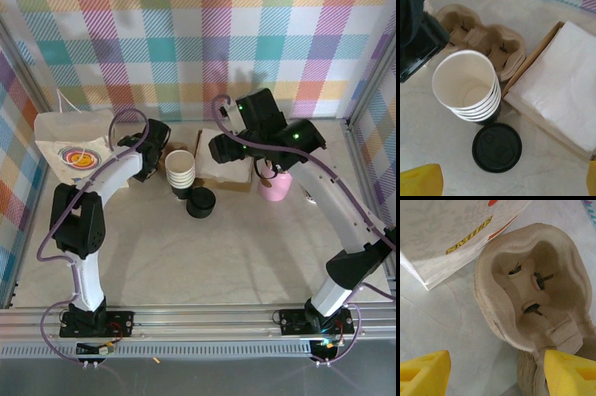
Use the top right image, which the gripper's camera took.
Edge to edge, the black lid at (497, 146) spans 8.6 cm.
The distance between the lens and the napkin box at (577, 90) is 39.9 cm.
